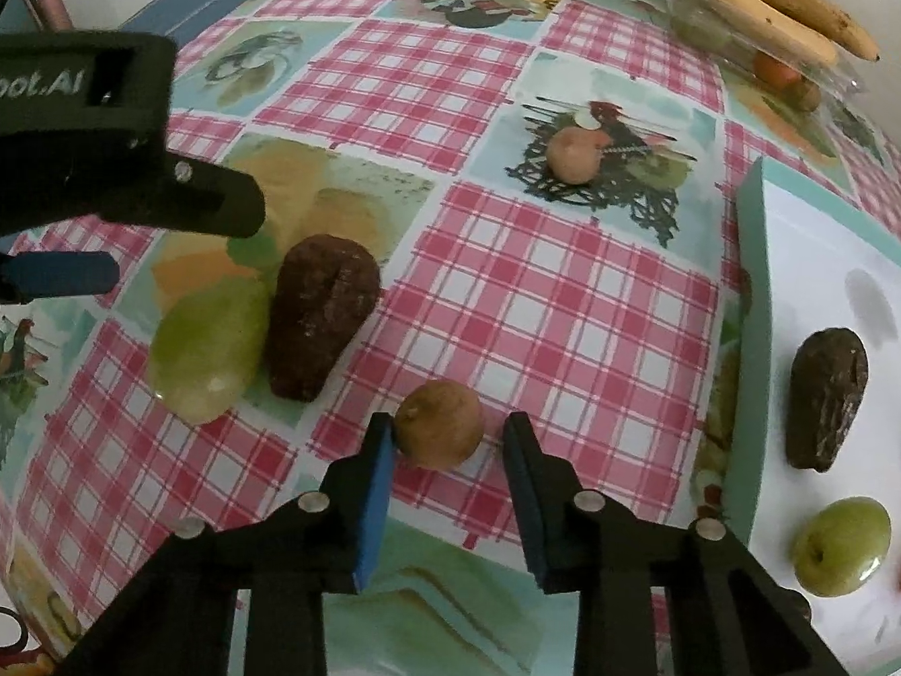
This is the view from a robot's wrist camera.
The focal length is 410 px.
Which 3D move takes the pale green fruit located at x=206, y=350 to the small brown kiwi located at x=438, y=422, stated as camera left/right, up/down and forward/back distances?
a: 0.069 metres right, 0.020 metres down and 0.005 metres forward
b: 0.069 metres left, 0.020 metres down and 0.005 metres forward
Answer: a
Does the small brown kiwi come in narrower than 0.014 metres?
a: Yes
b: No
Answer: b
